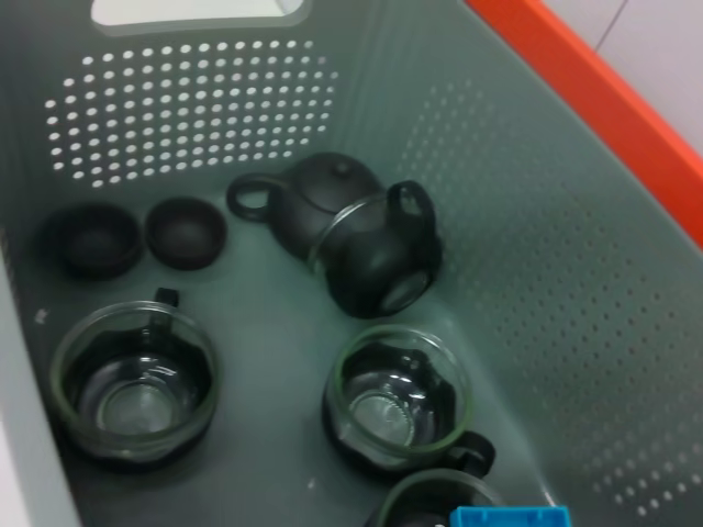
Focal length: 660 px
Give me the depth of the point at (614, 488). 343 mm
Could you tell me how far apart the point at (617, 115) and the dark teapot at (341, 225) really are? 159 mm
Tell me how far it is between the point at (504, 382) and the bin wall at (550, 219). 115 mm
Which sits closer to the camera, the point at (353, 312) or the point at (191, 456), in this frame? the point at (191, 456)
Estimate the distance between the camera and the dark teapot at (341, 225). 384 mm
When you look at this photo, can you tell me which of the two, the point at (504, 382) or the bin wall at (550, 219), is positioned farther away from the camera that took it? the point at (504, 382)
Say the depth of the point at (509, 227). 362 mm
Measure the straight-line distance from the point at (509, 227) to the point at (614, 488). 144 mm
